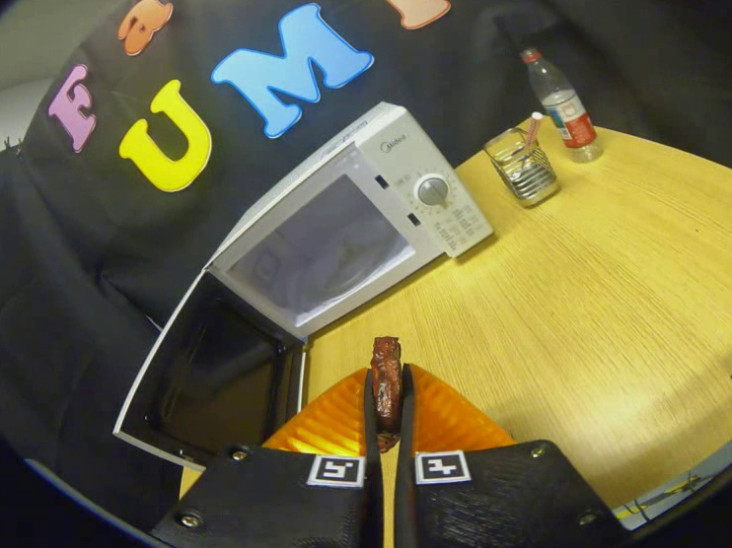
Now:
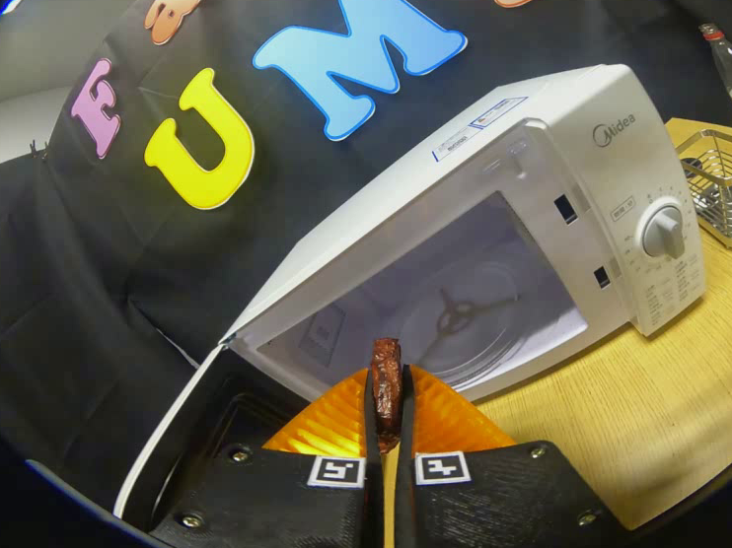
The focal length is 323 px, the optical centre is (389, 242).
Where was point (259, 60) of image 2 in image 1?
[216, 76]
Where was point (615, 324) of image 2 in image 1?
[436, 253]
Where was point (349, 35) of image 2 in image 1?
[284, 57]
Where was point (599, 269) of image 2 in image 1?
[410, 215]
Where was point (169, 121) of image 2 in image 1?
[141, 121]
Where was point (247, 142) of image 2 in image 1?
[206, 139]
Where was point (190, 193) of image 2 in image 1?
[159, 179]
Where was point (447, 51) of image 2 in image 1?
[357, 69]
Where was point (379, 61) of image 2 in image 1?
[306, 78]
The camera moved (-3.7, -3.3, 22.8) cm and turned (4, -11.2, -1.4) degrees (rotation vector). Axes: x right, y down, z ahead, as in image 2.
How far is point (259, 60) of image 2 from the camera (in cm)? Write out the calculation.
Match in image 1: (216, 76)
Lens distortion: too large to triangulate
Depth by eye ≈ 53.1 cm
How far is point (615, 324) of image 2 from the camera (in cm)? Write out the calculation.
Match in image 1: (436, 253)
Lens distortion: too large to triangulate
Depth by eye ≈ 21.7 cm
